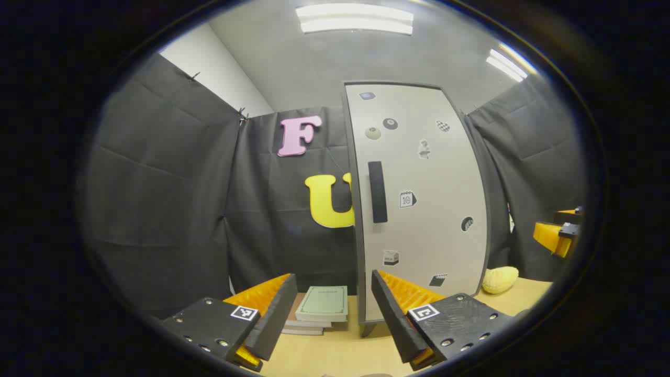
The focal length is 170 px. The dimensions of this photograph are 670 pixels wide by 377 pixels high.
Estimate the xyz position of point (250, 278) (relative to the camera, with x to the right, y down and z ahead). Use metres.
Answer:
(-0.516, 0.626, 0.816)

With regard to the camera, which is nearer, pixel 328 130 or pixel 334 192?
pixel 334 192

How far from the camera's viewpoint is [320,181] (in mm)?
951

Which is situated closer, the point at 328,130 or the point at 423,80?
the point at 328,130

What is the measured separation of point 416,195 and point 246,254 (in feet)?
3.214

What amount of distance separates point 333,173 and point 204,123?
927 mm

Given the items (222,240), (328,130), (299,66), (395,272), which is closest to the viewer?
(395,272)

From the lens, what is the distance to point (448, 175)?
0.398 meters

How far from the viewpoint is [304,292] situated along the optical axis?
2.637 ft

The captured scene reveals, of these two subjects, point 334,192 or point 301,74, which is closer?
point 334,192

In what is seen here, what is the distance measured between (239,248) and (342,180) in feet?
2.599

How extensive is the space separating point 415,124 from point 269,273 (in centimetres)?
111.0

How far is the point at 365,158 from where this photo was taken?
42.6 centimetres

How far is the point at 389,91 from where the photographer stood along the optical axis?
484mm

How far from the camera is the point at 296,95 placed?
2240 mm

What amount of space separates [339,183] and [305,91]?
2150 millimetres

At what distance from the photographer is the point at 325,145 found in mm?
1041

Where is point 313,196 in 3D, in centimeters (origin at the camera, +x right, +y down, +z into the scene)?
(-11.2, 3.5, 93.5)

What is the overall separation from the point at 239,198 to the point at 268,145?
442mm

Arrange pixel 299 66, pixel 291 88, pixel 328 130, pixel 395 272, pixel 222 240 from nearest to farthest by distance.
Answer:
pixel 395 272 → pixel 222 240 → pixel 328 130 → pixel 299 66 → pixel 291 88

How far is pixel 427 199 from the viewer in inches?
15.40

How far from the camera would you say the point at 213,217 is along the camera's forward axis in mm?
790

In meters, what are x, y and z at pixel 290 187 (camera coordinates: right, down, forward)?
(-0.254, -0.023, 0.966)
